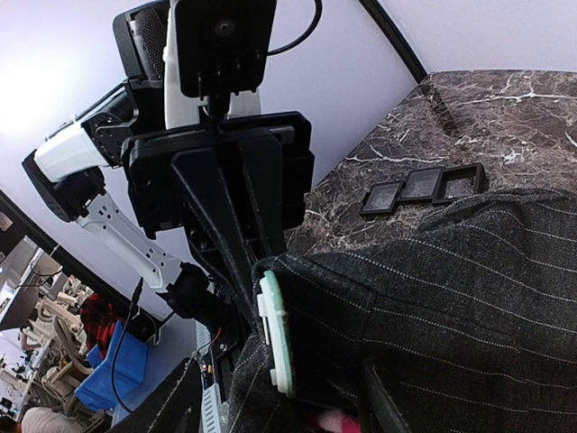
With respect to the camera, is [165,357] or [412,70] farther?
[412,70]

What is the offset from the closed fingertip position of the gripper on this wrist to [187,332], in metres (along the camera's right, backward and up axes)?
(-0.218, -0.570, -0.216)

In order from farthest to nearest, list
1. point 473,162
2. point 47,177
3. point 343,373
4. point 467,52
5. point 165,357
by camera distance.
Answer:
point 165,357
point 467,52
point 473,162
point 47,177
point 343,373

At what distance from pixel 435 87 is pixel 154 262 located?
0.71 m

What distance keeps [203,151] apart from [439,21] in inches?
26.85

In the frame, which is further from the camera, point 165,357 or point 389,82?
point 389,82

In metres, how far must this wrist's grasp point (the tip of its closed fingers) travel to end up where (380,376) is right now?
0.04

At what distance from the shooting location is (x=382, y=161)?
0.59 meters

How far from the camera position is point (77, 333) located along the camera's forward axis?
108.6 cm

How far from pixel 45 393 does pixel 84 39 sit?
3.19m

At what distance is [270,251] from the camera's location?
0.12 m

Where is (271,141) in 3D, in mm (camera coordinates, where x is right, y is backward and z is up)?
(-4, -140, 35)

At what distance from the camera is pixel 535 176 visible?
0.30 m

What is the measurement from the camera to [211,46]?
97 mm

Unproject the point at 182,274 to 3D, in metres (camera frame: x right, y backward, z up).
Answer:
(-0.167, -0.505, -0.098)

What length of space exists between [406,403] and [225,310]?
53.5cm

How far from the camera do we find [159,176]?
13.9 centimetres

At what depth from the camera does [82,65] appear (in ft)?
1.76

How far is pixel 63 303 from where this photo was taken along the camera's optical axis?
1.06 m

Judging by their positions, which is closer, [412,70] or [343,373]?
[343,373]

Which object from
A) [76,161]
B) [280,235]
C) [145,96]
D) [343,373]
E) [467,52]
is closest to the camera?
[343,373]

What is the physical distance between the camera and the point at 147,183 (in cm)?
13.9

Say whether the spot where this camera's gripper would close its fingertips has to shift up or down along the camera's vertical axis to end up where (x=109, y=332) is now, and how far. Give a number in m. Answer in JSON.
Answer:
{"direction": "down", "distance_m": 0.257}

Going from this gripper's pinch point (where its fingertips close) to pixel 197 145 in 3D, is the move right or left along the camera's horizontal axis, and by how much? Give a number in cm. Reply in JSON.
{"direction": "left", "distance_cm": 3.8}

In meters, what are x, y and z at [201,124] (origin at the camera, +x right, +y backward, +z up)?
(-0.040, -0.149, 0.047)

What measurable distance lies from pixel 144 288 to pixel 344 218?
1.804ft

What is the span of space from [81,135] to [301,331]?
0.984 ft
